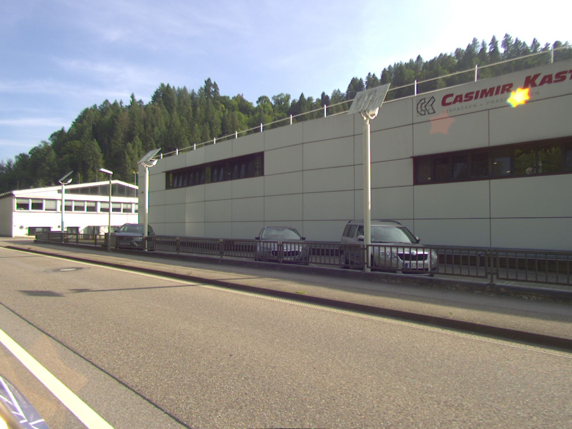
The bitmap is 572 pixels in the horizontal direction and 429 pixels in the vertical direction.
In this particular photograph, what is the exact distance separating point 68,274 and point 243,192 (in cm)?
1280

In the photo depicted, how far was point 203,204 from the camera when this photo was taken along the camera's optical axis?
83.2ft

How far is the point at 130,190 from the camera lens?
45.6 m

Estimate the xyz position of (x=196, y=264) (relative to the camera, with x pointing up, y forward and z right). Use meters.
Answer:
(-1.61, 11.79, -2.93)

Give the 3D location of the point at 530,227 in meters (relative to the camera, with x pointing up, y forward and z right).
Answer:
(-0.44, 12.67, 8.77)

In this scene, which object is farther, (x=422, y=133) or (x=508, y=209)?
(x=422, y=133)

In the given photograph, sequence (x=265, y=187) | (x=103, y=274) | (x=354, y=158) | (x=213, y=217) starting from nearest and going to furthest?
(x=103, y=274)
(x=354, y=158)
(x=265, y=187)
(x=213, y=217)

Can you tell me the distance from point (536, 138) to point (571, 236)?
349 centimetres

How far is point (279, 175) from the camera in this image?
20.4 meters

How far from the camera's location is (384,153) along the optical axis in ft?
54.2

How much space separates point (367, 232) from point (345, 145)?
375 inches

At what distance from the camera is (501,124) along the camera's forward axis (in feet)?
43.8

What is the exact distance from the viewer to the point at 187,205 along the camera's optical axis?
27246 millimetres

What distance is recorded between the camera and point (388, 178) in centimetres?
1635

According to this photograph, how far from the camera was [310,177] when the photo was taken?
1902cm

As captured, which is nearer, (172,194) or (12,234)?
(172,194)

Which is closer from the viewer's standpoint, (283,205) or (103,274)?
(103,274)

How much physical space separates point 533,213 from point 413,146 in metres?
5.25

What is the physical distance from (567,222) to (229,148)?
59.6ft

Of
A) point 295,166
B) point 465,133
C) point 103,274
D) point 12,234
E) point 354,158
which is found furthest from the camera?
point 12,234

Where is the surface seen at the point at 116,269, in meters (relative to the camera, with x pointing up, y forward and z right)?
(-1.70, 11.47, -5.43)

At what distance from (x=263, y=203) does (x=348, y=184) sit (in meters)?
5.74

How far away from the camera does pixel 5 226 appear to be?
3730cm
